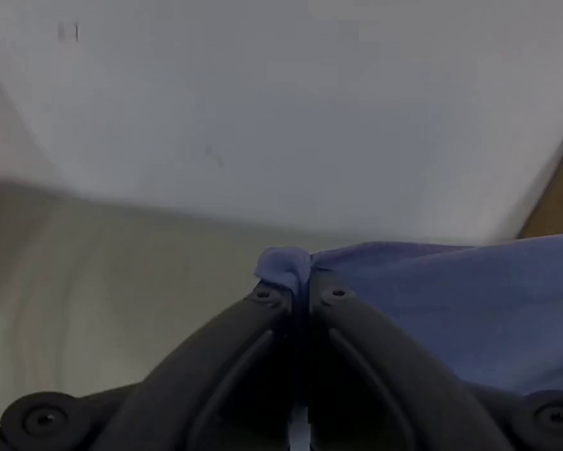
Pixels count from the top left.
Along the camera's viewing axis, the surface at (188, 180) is 78.5 cm out.
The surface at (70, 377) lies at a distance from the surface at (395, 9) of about 83.7 cm.
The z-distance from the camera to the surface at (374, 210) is 87.1 cm.
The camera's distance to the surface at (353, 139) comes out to 74.0 cm.
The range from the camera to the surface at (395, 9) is 56.5 cm.
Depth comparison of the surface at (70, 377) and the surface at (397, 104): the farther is the surface at (397, 104).
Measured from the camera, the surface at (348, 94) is 67.5 cm away.
